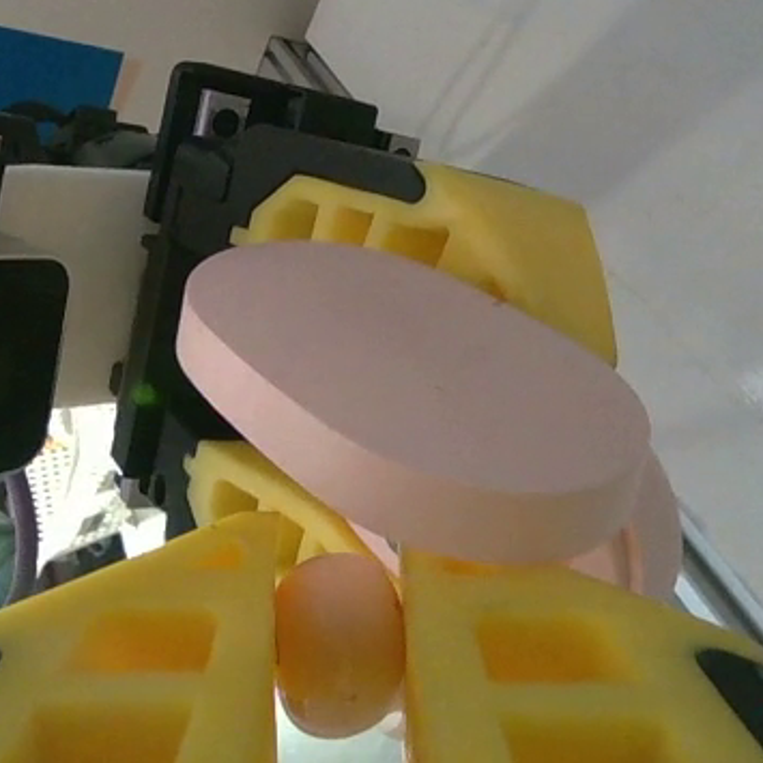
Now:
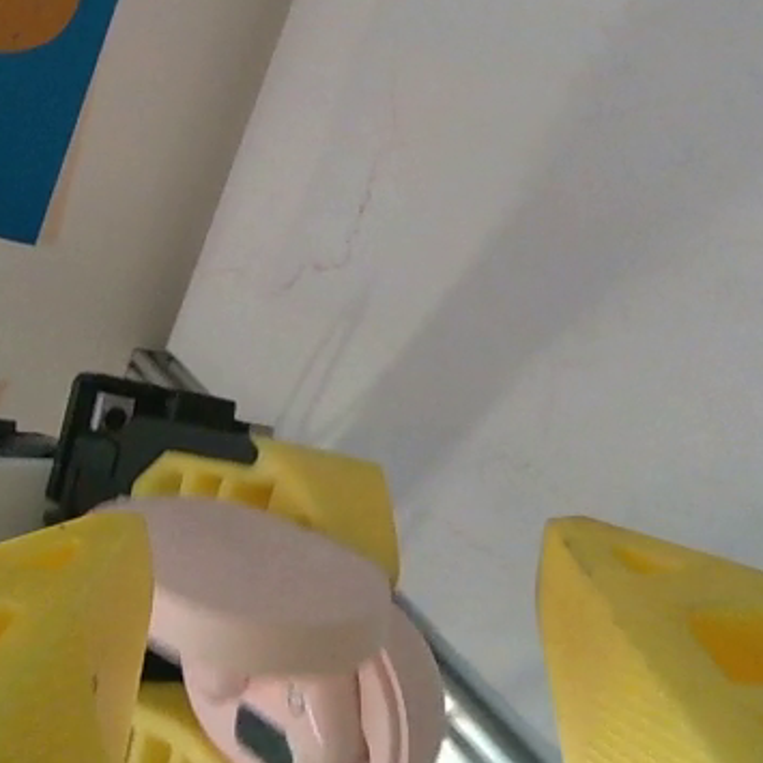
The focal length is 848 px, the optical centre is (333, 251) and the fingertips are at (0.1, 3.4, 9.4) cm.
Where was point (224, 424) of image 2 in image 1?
[364, 135]
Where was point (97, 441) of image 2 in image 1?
[204, 153]
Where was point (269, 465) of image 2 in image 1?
[441, 206]
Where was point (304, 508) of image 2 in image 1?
[493, 270]
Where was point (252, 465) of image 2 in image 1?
[416, 204]
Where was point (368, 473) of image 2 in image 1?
[573, 222]
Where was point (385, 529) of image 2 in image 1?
[599, 303]
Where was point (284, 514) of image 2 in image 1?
[462, 276]
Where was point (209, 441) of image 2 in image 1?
[353, 165]
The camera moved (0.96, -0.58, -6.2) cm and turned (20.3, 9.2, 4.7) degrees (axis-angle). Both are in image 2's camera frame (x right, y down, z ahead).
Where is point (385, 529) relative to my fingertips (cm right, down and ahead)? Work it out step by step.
In image 1: (599, 303)
Lens distortion: small
Corrected for the turn = (599, 303) rotated by (-20.3, -9.2, -4.7) degrees = (486, 598)
Shift in x = 486 - 385 = 101 px
Pixels from centre = 486 - 333 = 153 px
Depth = (focal length * move right - pixels from centre * move ahead) / shift = (848 * 0.96 - 153 * (-6.2)) / 101 = (814.08 - (-948.6)) / 101 = 1762.68 / 101 = 17.5 cm
Right of the camera = (x - centre x) * depth / focal length = (385 - 333) * 17.5 / 848 = 1.1 cm
Down from the camera = (y - centre y) * depth / focal length = (529 - 251) * 17.5 / 848 = 5.7 cm
From the fingertips = (right, down, depth) - fingertips = (1.1, 5.7, 17.5) - (0.1, 3.4, 9.4) = (1.0, 2.3, 8.1) cm
Between the fingers? no
